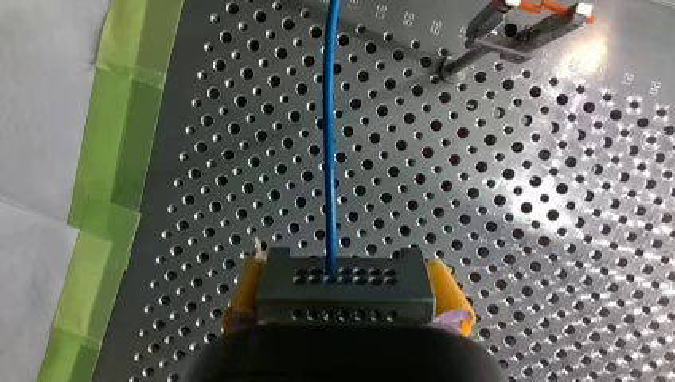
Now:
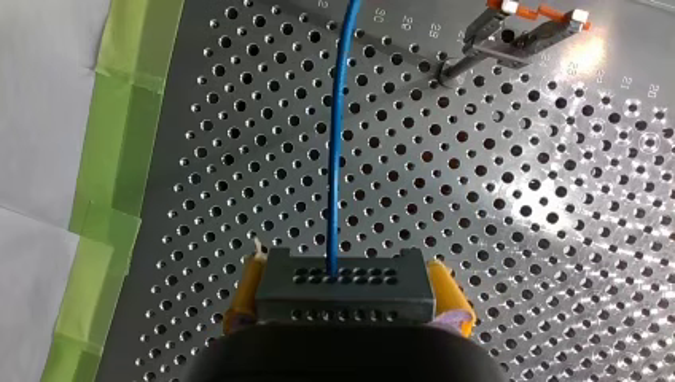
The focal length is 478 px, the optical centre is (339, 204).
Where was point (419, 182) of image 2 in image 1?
[419, 178]
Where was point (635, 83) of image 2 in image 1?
[637, 80]
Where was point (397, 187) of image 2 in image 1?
[397, 182]
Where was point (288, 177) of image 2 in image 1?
[288, 172]
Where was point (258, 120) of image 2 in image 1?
[259, 115]
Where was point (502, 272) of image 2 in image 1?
[502, 269]
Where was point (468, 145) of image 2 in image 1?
[469, 141]
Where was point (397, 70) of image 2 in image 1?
[398, 66]
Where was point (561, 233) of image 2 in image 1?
[561, 230]
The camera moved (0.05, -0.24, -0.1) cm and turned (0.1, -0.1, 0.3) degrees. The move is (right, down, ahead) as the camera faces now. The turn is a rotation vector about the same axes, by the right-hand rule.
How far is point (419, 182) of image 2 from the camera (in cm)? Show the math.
In image 1: (419, 178)
Lens distortion: small
Without the rotation = (419, 178) rotated by (-0.1, 0.1, -0.3) degrees = (420, 178)
Parallax in y = 178 − 182 = -4 px, too small to triangulate
Estimated depth ≈ 36.0 cm
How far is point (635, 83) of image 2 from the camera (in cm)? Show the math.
In image 1: (637, 80)
Lens distortion: small
Without the rotation = (637, 80) rotated by (-0.1, 0.1, -0.3) degrees = (637, 79)
Parallax in y = 79 − 83 = -4 px, too small to triangulate
Estimated depth ≈ 33.8 cm
